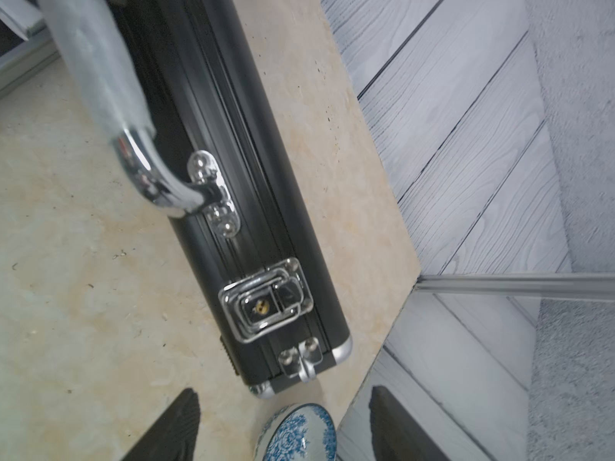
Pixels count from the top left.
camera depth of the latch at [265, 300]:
11.8 cm.
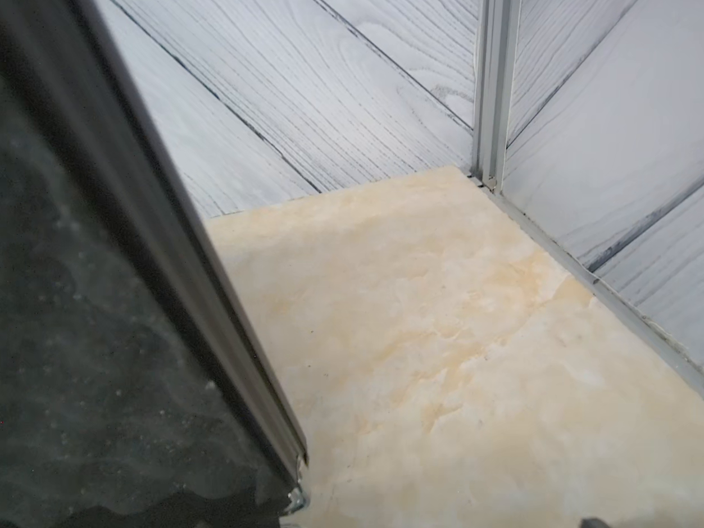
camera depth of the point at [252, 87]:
39.9 cm.
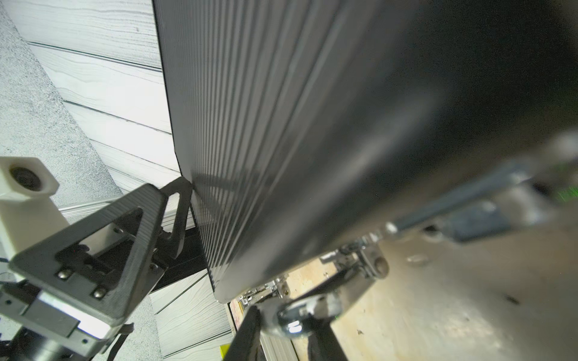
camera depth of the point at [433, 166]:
4.0 cm.
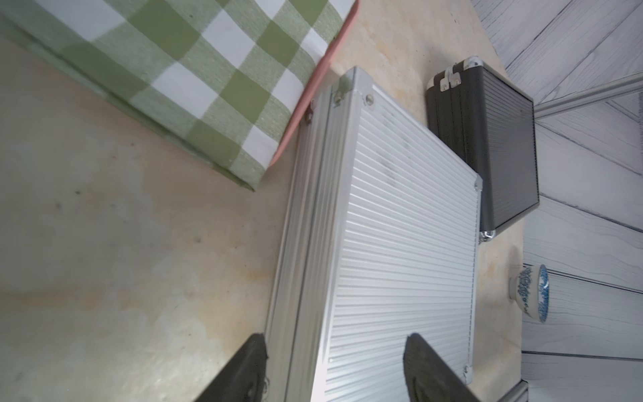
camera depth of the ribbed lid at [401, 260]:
15.7 cm.
